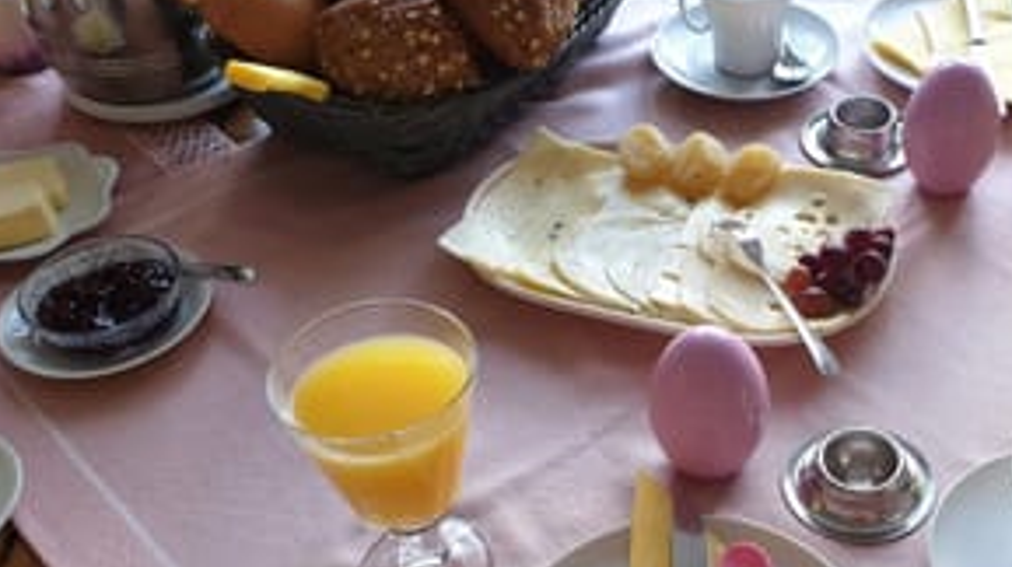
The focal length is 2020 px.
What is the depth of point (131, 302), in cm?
114.2
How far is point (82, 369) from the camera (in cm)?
112.0
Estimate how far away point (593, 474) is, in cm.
105.9
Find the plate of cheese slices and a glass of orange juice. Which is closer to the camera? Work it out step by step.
Plate of cheese slices: at (663, 232), depth ≈ 120.8 cm
Glass of orange juice: at (390, 442), depth ≈ 93.1 cm
Comparison: 93.1 < 120.8
Answer: glass of orange juice
